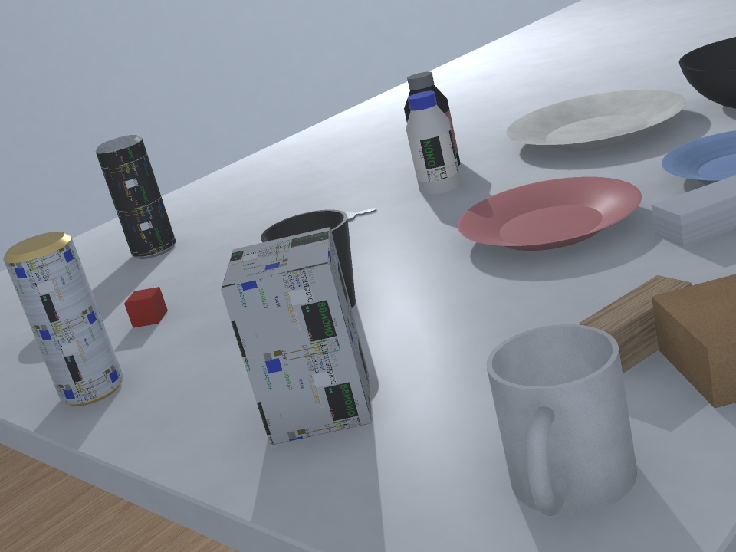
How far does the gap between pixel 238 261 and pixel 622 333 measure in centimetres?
25.5

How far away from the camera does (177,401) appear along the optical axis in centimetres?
72.8

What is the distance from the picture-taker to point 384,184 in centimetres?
113.5

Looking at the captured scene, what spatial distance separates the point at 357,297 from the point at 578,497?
0.374 m

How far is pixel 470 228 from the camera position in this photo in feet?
2.897

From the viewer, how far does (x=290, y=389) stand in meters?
0.619

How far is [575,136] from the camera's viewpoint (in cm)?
111.8

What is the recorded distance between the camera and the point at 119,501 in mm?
2405

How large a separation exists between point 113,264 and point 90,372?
1.181 ft

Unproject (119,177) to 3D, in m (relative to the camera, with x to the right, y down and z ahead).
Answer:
(-0.274, -0.108, 1.041)

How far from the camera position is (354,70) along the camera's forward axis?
3943mm

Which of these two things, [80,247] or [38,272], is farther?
[80,247]

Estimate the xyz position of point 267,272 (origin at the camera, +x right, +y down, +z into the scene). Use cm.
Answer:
(-6.3, -0.2, 59.8)

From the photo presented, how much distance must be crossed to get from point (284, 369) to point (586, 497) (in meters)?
0.214

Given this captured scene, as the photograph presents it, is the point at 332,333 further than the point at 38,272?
No

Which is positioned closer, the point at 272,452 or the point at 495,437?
the point at 495,437

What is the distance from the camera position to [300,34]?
3.899m
